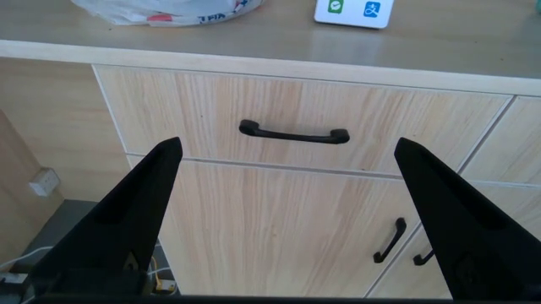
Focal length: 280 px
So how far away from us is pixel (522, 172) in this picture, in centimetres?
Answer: 34.2 cm from the camera.
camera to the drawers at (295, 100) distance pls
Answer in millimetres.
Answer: Close to 291 mm.
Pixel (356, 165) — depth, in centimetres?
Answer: Close to 34.7 cm.
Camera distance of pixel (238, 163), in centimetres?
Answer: 35.8 cm.
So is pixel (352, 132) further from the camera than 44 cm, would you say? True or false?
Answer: false
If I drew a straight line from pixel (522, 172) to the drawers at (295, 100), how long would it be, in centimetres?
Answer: Around 29.7 cm, point to point.
